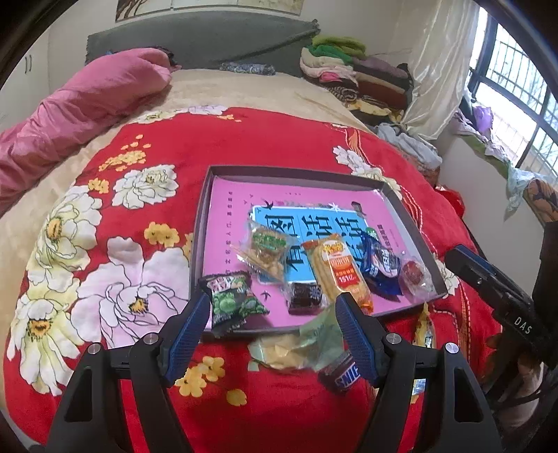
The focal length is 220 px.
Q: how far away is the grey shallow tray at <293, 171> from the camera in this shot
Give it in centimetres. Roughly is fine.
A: 31
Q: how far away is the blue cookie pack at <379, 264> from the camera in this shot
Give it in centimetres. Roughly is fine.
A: 22
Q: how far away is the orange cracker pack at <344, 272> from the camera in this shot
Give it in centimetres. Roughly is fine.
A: 21
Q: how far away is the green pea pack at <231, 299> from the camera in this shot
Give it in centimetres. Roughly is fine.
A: 16
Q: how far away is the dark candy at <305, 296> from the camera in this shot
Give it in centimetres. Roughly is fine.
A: 19
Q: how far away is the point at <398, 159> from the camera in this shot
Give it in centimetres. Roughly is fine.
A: 50
